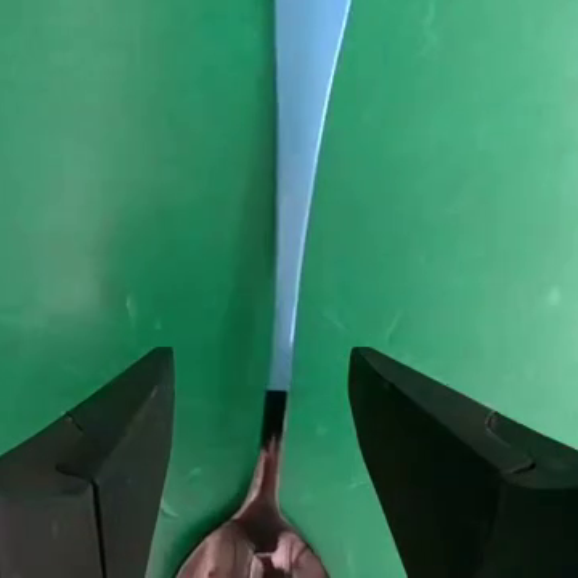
1. How far laterally do the gripper fingers have to travel to be aligned with the metal bowl at <252, 538>? A rough figure will do.
4 mm to the left, more or less.
2. How far ahead of the fingertips is the light-blue spoon handle at <301, 145>, measured along the gripper's pointing direction? A rough figure will do.
Still 29 mm.
3. Which way, up or down in its own camera frame, should the end effector shift to point directly at the light-blue spoon handle at <301, 145>?
Nudge it up.
4. Sideways, where's the light-blue spoon handle at <301, 145> compared to the fingertips? A rough figure will do.
For the light-blue spoon handle at <301, 145>: 7 mm to the right.
5. i need the depth for the metal bowl at <252, 538>
A rough figure will do.
The camera is 121 mm from the metal bowl at <252, 538>.
6. Measure how far the metal bowl at <252, 538> sits above or below the gripper's centerline in the wrist view. A rough figure will do.
Move 42 mm down.
